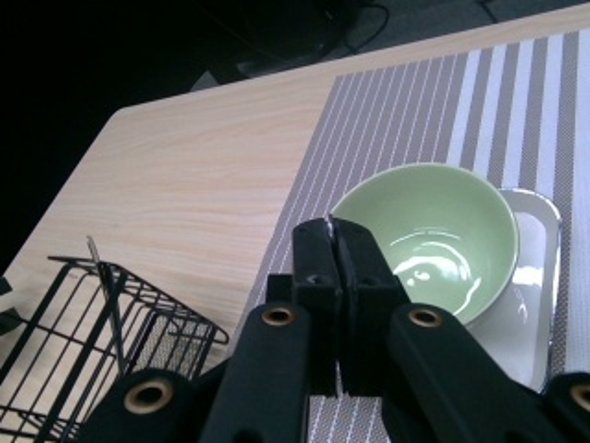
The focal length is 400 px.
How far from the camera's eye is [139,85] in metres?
1.496

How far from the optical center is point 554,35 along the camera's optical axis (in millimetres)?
367

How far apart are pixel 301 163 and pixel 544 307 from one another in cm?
26.4

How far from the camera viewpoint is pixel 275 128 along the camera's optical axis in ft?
1.612

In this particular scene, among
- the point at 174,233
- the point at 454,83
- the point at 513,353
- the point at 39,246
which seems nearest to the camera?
the point at 513,353

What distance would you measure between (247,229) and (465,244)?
0.217 m

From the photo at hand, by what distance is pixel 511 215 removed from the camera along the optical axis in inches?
8.71

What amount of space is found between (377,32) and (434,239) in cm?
173.7

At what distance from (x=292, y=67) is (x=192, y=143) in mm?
1396

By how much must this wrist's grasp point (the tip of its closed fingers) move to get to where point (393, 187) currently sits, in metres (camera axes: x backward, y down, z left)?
(-0.170, -0.033, -0.062)

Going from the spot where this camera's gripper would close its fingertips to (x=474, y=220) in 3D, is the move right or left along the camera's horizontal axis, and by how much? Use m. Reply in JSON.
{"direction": "right", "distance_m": 0.110}

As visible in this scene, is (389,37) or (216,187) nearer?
(216,187)

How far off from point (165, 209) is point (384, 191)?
0.321 metres

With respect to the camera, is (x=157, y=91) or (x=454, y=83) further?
(x=157, y=91)

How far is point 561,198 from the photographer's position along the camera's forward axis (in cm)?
28.4

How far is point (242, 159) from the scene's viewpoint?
488mm

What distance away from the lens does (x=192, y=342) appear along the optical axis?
363 mm

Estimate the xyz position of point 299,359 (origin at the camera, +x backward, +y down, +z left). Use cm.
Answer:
(-6.1, 2.1, -0.1)

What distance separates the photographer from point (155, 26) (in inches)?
60.87

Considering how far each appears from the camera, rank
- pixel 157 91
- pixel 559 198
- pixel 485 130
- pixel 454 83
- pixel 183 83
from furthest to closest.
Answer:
pixel 183 83 → pixel 157 91 → pixel 454 83 → pixel 485 130 → pixel 559 198

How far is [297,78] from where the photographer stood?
528 mm

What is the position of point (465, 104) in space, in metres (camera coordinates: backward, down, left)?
(-0.372, -0.108, -0.157)

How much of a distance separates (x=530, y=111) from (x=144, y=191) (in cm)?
46.5

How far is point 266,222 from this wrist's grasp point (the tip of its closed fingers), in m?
0.300

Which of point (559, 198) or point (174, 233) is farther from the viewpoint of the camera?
point (174, 233)

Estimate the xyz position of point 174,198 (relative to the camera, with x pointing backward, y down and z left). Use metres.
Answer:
(-0.512, -0.030, 0.156)

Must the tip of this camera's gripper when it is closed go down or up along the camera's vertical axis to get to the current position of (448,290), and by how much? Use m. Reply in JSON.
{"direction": "down", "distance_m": 0.039}
